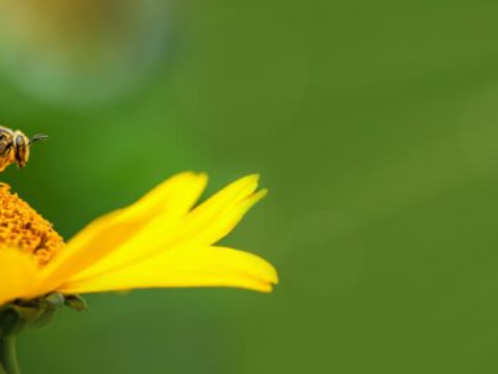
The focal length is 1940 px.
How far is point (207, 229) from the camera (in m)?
0.152
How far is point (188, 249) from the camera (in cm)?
14.8
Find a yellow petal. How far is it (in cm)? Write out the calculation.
Position in the image: (187, 273)
Opposite edges: (59, 289), (271, 266)
Apparent size = sqrt((271 - 59)^2 + (289 - 266)^2) = 213 px
Actual size: about 1.6 cm
Depth = focal length * actual size / apparent size = 1940 * 1.6 / 213 = 14.6 cm
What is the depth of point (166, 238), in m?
0.146
